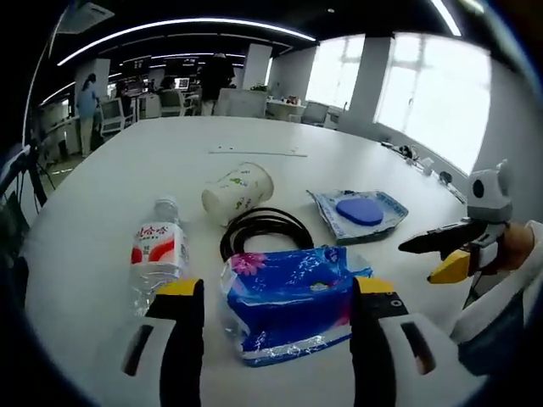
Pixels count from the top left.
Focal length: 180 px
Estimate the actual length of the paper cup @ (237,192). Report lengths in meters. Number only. 0.097
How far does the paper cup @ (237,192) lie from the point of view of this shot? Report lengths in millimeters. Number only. 214
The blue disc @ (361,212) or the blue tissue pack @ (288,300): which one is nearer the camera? blue tissue pack
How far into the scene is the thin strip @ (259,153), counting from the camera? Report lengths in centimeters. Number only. 47.9
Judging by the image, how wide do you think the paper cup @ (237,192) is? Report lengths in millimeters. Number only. 54
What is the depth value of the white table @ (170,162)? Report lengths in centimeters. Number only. 35.7
